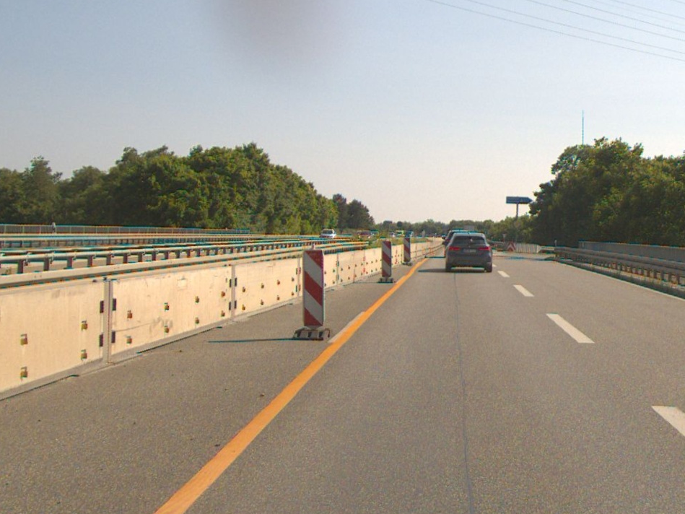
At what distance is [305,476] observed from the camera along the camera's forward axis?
733cm

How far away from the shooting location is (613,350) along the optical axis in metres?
15.2

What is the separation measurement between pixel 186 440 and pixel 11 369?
2651 mm

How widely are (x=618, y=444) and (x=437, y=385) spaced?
3.37 meters

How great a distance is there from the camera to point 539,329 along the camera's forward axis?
60.3 ft

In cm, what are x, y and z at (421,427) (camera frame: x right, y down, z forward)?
(62, 126, 913)

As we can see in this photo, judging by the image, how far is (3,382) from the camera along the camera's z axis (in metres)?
10.3

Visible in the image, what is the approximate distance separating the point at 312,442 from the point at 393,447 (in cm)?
58

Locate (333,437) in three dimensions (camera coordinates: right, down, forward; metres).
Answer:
(-0.06, 1.25, 8.59)

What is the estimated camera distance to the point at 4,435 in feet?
28.5

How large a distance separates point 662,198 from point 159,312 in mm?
50372

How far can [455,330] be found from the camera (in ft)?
58.7

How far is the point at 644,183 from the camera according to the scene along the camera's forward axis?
199 feet

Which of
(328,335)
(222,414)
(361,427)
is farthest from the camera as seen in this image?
(328,335)

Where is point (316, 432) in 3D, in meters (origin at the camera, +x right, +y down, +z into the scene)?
(-0.19, 1.26, 8.88)

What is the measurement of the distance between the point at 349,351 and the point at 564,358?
265cm

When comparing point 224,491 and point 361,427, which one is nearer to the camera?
point 224,491

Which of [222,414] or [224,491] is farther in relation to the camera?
[222,414]

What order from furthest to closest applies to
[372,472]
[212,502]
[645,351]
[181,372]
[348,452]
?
[645,351], [181,372], [348,452], [372,472], [212,502]

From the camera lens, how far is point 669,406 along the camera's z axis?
10190 mm

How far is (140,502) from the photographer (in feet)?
21.7

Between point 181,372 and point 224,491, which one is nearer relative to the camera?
point 224,491

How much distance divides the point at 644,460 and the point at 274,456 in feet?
8.19
